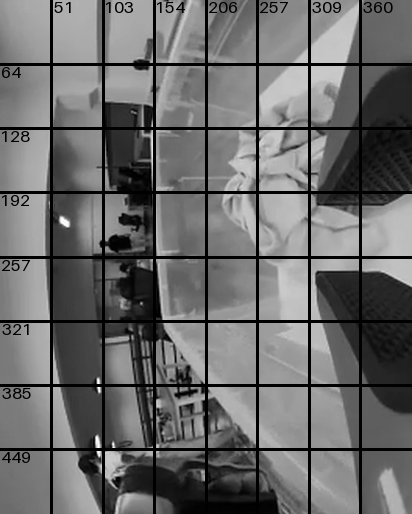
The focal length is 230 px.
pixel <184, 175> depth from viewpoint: 47 cm
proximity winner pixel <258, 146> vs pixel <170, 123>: pixel <258, 146>
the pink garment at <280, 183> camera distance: 36 cm
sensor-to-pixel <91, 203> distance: 515 cm
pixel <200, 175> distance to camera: 48 cm
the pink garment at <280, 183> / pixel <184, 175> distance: 20 cm
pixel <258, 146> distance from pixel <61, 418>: 407 cm
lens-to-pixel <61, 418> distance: 273 cm
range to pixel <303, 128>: 33 cm
